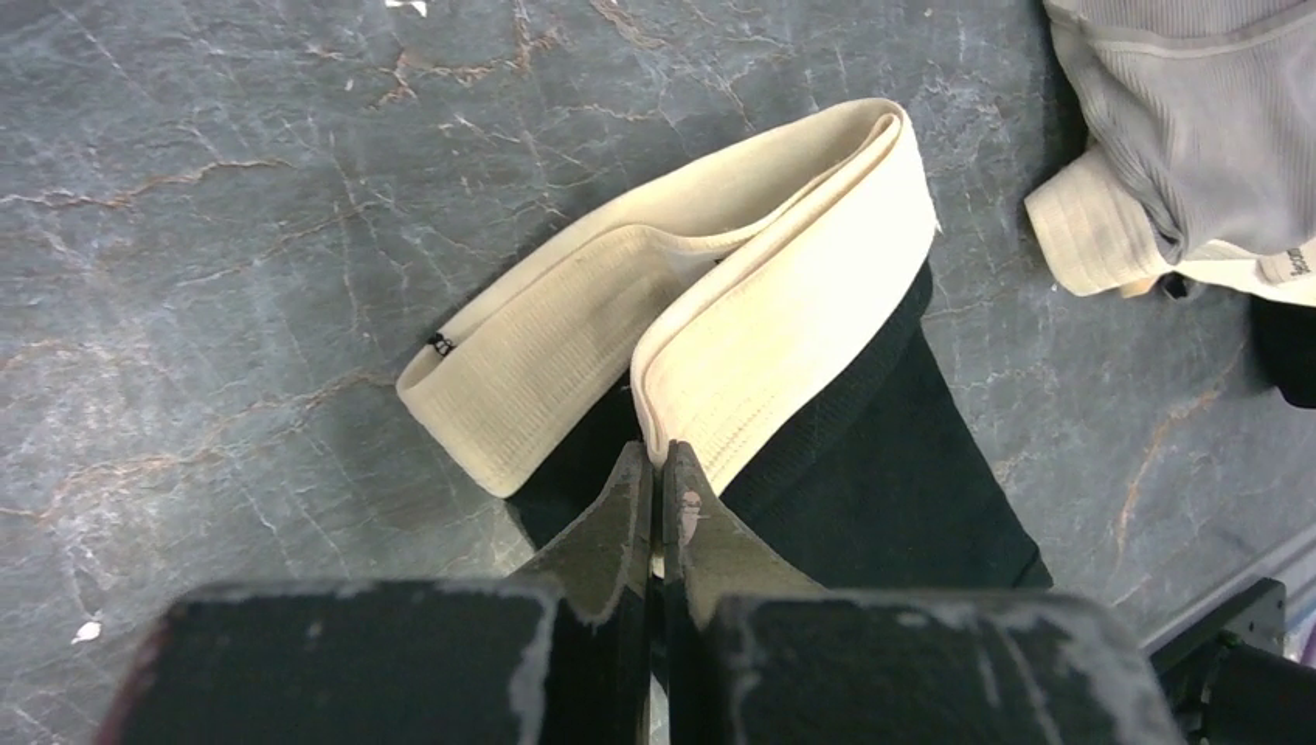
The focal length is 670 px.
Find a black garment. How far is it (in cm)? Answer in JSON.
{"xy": [865, 492], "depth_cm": 23.3}
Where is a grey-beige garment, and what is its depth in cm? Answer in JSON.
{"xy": [1191, 73], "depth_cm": 25.1}
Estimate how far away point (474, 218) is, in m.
0.17
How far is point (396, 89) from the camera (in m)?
0.15
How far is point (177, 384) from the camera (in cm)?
13.9
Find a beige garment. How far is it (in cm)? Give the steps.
Location: (723, 283)
Edges: (485, 486), (913, 139)
Size in the image = sqrt((913 - 485)^2 + (486 - 139)^2) = 551 px
Physical size ≈ 12.9 cm
Distance = focal length * physical size / size in the image = 670 * 12.9 / 551 = 15.7 cm
